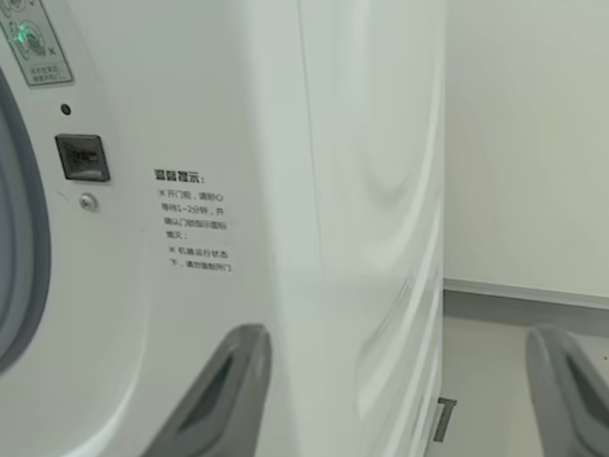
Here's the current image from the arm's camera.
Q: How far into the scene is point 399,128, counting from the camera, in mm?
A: Roughly 505 millimetres.
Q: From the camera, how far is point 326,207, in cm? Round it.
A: Roughly 34 centimetres.
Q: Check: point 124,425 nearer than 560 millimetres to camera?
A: Yep.
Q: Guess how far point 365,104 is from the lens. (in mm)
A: Roughly 404 millimetres.
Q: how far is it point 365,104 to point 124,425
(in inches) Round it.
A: Roughly 9 inches.
